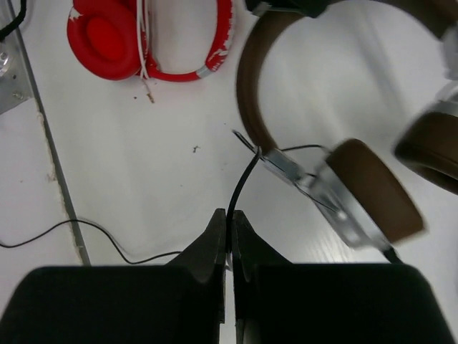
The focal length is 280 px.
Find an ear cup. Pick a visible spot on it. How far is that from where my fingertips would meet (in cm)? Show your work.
Where the fingertips would meet: pixel (228, 216), depth ≈ 14.9 cm
Ear cup: pixel (366, 177), depth ≈ 16.5 cm
Ahead = object depth - fingertip depth = 16.5 - 14.9 = 1.6 cm
Right of the fingertips ≈ 8.1 cm
Down from the fingertips ≈ -2.0 cm
Distance = √(ahead² + right² + down²) = √(1.6² + 8.1² + (-2.0)²) = 8.5 cm
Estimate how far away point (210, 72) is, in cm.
34.4
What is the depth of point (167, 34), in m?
0.36
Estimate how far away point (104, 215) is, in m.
0.37
